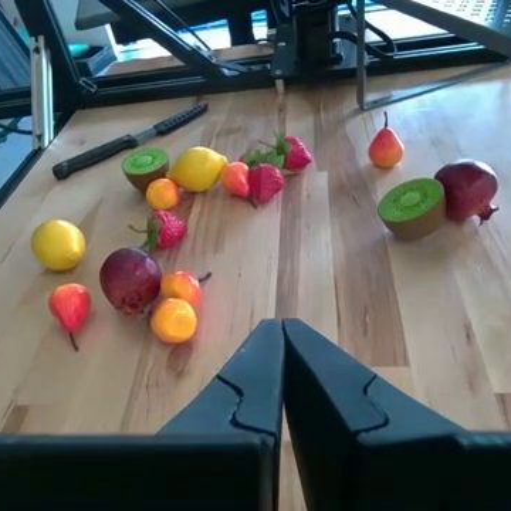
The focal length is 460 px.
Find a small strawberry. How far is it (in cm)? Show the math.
Location: (166, 227)
Endpoints: (146, 239), (180, 219)
Size in pixels = √((180 - 146)² + (239 - 219)²) = 39 px
Real size ≈ 3.5 cm
Distance = focal length · real size / size in pixels = 460 · 3.5 / 39 = 41.3 cm
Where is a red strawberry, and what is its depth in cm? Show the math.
Location: (267, 179)
Endpoints: (265, 163), (268, 200)
Size in pixels = √((268 - 265)² + (200 - 163)²) = 37 px
Real size ≈ 3.4 cm
Distance = focal length · real size / size in pixels = 460 · 3.4 / 37 = 42.3 cm
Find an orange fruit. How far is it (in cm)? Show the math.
Location: (172, 324)
Endpoints: (151, 320), (196, 320)
Size in pixels = 196 - 151 = 45 px
Real size ≈ 3.1 cm
Distance = focal length · real size / size in pixels = 460 · 3.1 / 45 = 31.7 cm
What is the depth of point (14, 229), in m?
0.465
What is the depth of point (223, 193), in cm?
45.5
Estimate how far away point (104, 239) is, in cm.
42.9
